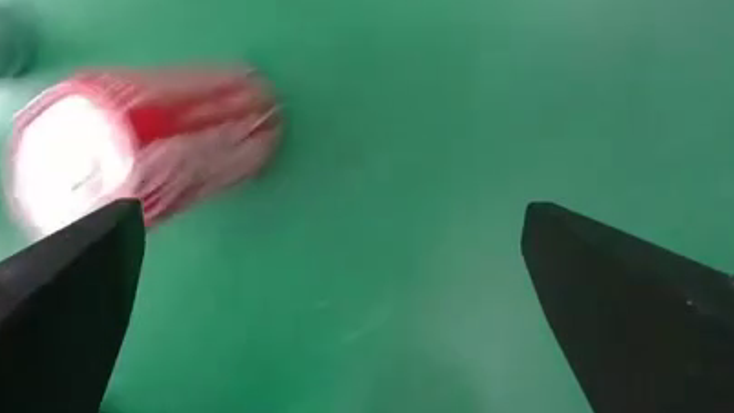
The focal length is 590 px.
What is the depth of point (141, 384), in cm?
35.9
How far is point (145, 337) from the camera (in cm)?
35.4
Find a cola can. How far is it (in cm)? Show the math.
Location: (156, 136)
Endpoints: (135, 69), (150, 224)
Size in the image = sqrt((150 - 135)^2 + (224 - 69)^2) = 156 px
True size ≈ 5.8 cm
Distance from the camera = focal length * true size / size in the image = 590 * 5.8 / 156 = 21.9 cm
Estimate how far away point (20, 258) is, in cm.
8.0
